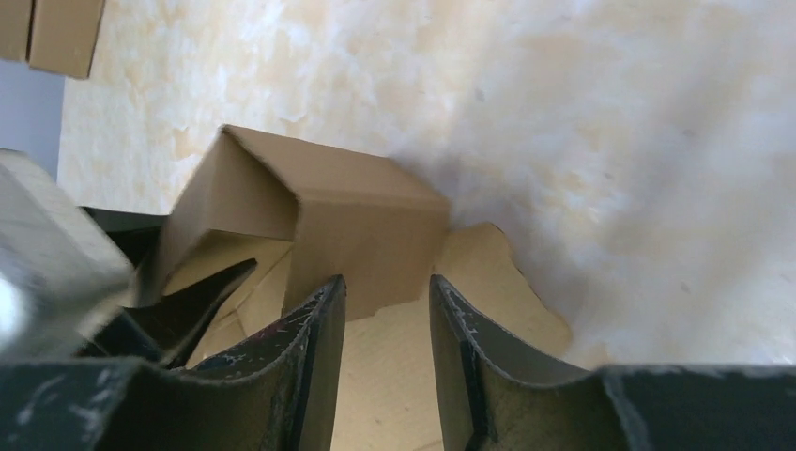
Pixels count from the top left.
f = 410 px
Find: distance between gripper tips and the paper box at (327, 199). around 3.8 cm
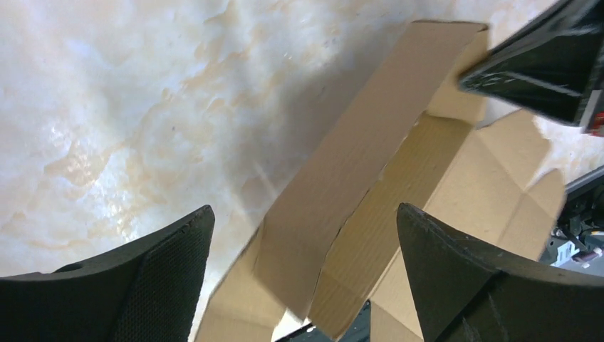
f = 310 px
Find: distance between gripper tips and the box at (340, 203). around 2.2 cm
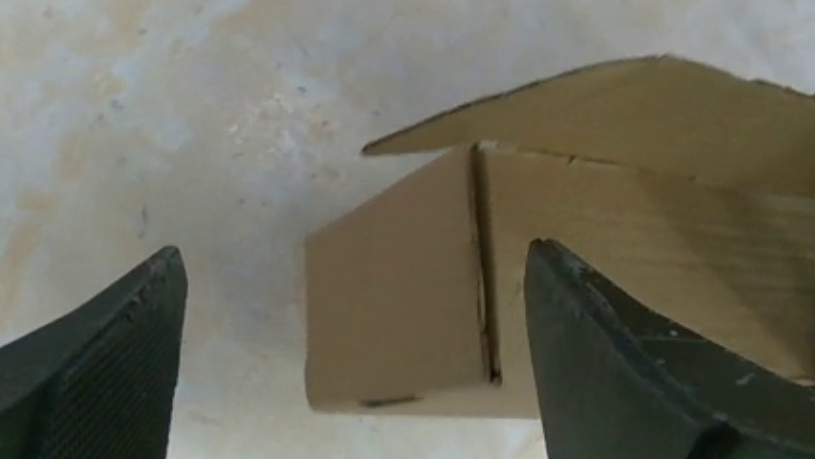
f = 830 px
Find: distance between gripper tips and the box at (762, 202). around 11.7 cm
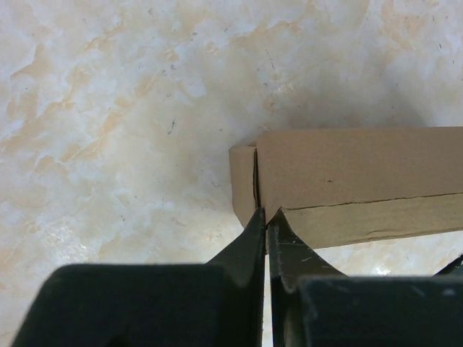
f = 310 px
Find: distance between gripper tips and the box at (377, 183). around 5.2 cm
